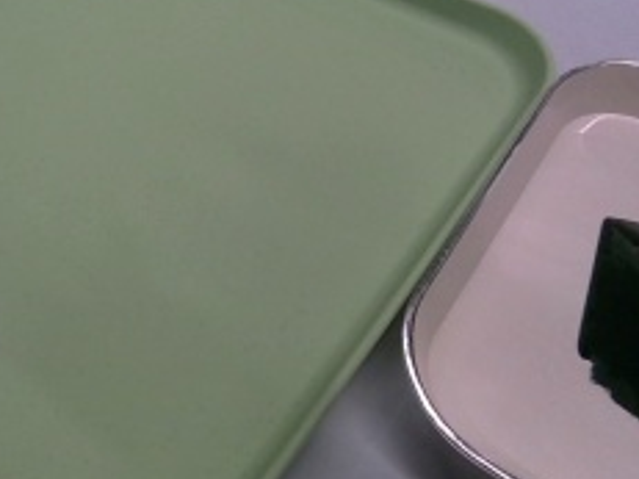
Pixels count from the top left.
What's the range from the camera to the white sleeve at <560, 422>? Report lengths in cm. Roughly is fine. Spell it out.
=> White sleeve not visible.
How far does the camera sit from pixel <114, 330>? Report lengths in cm. Roughly is fine. Spell it out.
=> Seventeen centimetres.
distance camera the green tray at <65, 120>
Report lengths in cm. Roughly is fine. Spell it out.
=> Twenty-one centimetres.
Is pixel <250, 65> set back farther from the camera than pixel <419, 328>?
=> Yes.
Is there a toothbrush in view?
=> No.
Point to the metal pan.
=> <535, 328>
